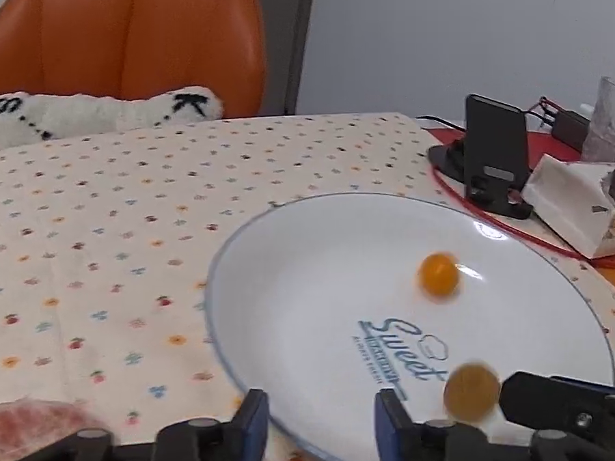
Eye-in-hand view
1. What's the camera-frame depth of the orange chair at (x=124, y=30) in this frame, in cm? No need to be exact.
Maybe 67 centimetres.
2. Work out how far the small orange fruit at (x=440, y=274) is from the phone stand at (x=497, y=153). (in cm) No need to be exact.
About 19 centimetres, straight-line.
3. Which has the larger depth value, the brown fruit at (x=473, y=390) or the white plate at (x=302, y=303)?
That's the white plate.
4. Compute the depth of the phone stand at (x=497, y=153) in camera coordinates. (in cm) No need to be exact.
Its depth is about 42 centimetres.
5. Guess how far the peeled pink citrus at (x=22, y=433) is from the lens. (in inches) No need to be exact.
7 inches.
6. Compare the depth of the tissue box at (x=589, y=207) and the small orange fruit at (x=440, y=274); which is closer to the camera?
Going with the small orange fruit.
